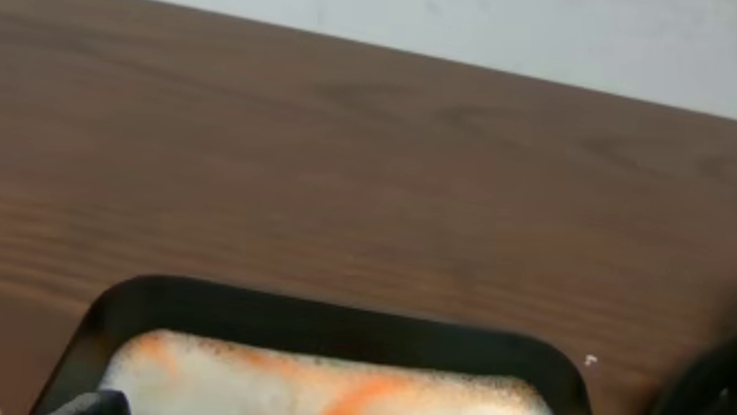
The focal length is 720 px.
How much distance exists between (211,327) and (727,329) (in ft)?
0.886

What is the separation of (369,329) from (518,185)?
0.194 meters

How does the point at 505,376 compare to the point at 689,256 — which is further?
the point at 689,256

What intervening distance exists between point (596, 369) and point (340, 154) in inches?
8.02

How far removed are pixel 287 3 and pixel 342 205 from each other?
0.228 metres

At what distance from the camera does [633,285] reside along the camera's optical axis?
0.397 metres

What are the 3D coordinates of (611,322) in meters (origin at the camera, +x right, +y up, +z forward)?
(0.127, -0.060, 0.370)

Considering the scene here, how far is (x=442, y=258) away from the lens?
39.0cm

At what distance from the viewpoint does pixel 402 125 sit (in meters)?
0.500

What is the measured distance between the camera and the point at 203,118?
0.463 metres

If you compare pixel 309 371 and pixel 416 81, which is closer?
pixel 309 371

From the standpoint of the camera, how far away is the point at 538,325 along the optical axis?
0.359m

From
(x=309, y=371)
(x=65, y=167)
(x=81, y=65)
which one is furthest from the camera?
(x=81, y=65)

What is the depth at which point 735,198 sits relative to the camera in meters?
0.497

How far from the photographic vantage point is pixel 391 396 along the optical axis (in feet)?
0.961

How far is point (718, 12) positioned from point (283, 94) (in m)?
0.347

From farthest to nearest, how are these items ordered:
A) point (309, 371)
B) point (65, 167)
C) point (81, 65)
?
1. point (81, 65)
2. point (65, 167)
3. point (309, 371)

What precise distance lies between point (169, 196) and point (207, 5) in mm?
239

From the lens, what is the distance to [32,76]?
0.470 m

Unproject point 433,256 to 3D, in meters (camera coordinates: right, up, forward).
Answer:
(0.036, -0.026, 0.391)

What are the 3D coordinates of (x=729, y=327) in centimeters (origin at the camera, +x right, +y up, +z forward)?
(19.8, -6.6, 38.2)

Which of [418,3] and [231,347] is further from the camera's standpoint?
[418,3]

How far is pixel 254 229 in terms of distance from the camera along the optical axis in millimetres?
384
